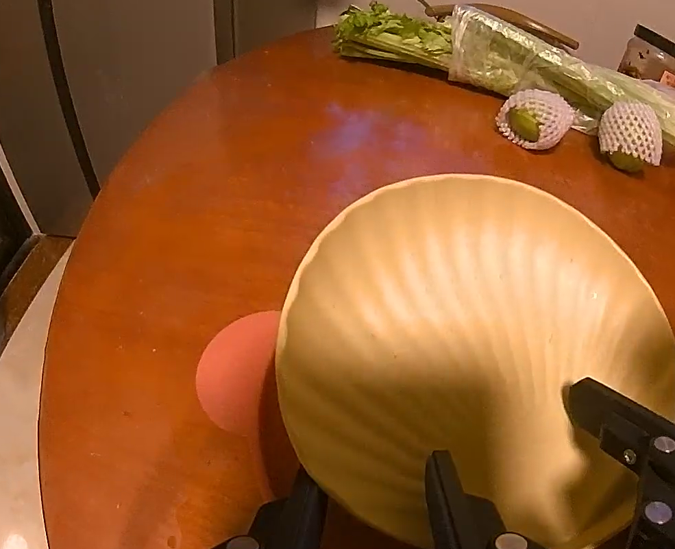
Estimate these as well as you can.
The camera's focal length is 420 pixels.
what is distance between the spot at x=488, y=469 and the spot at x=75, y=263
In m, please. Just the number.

0.233

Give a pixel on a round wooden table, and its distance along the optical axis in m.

x=221, y=173, 0.266 m

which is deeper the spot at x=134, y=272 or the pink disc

spot at x=134, y=272

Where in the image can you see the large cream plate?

x=474, y=351

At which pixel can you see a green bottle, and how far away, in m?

Not in frame

